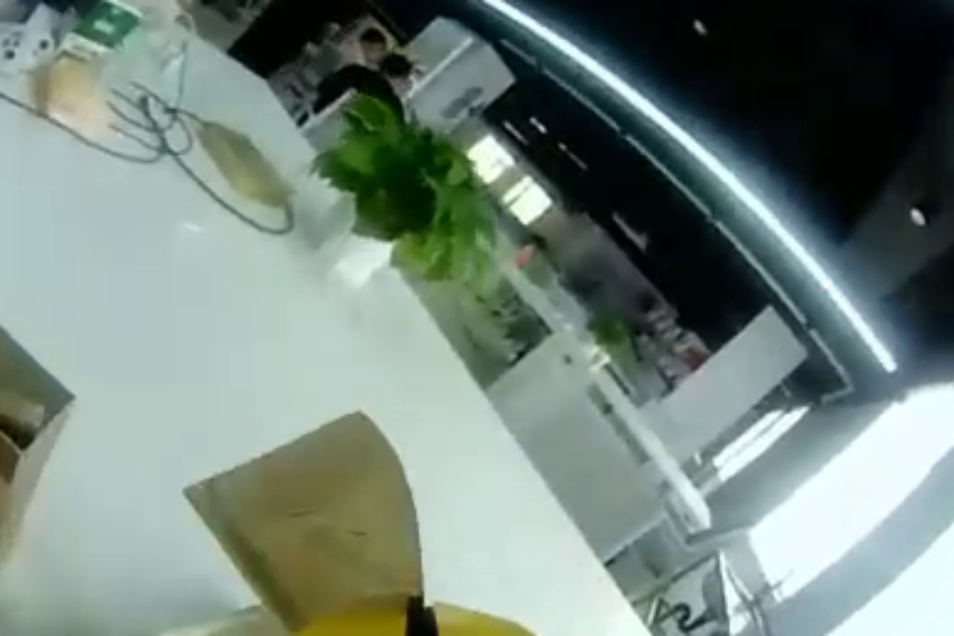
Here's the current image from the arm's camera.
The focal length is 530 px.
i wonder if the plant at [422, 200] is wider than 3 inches Yes.
